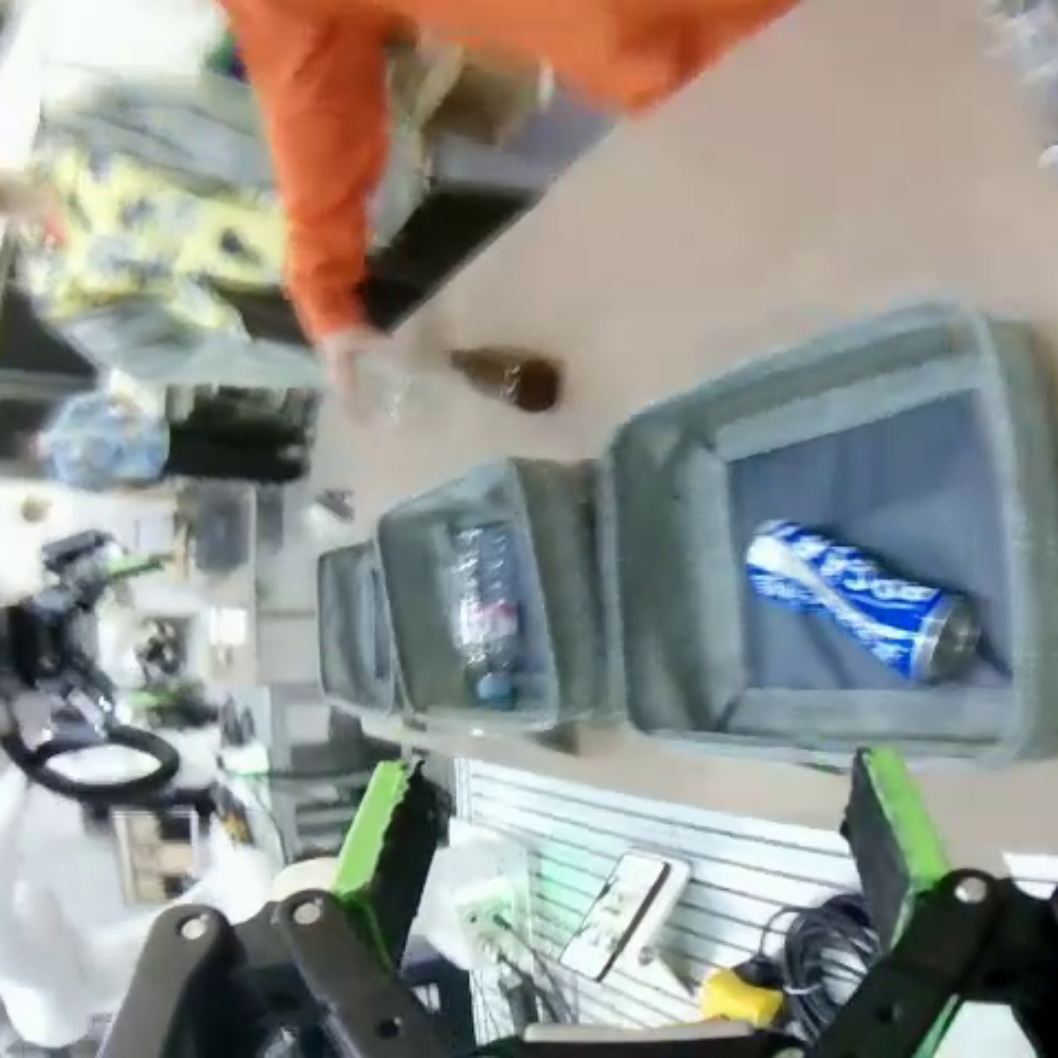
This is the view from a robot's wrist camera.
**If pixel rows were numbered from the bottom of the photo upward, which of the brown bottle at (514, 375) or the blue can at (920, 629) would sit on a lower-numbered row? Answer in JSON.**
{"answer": "the blue can"}

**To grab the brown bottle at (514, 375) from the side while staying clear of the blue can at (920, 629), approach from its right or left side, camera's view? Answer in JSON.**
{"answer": "left"}

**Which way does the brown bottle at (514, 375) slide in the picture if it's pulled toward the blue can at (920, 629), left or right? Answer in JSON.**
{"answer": "right"}

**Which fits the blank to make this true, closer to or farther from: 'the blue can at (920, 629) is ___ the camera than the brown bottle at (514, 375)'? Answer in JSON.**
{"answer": "closer to"}

